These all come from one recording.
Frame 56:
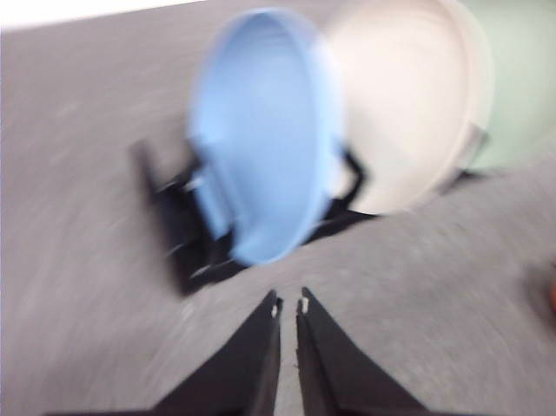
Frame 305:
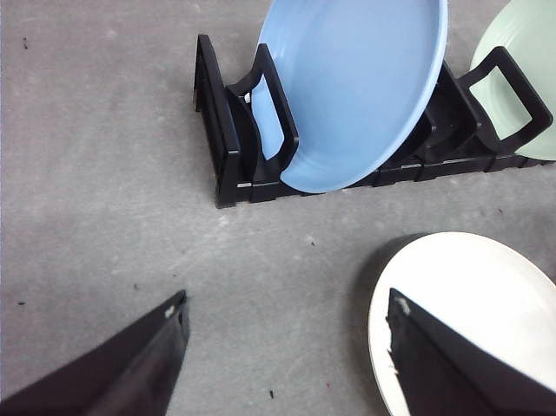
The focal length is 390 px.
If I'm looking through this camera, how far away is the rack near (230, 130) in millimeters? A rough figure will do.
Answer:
The rack near (230, 130) is at a depth of 287 millimetres.
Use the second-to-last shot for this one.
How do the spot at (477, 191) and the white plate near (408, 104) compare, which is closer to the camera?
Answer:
Looking at the spot at (477, 191) and the white plate near (408, 104), the camera sits closer to the white plate near (408, 104).
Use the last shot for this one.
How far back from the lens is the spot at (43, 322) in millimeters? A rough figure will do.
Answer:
The spot at (43, 322) appears at a camera distance of 267 millimetres.
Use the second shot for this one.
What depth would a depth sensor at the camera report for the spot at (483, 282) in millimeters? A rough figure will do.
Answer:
The camera's distance to the spot at (483, 282) comes out to 364 millimetres.
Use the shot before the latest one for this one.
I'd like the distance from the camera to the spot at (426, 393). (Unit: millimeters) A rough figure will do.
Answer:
The camera is separated from the spot at (426, 393) by 319 millimetres.
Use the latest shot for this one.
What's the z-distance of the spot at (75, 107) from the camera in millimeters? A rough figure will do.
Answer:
The range from the camera to the spot at (75, 107) is 355 millimetres.
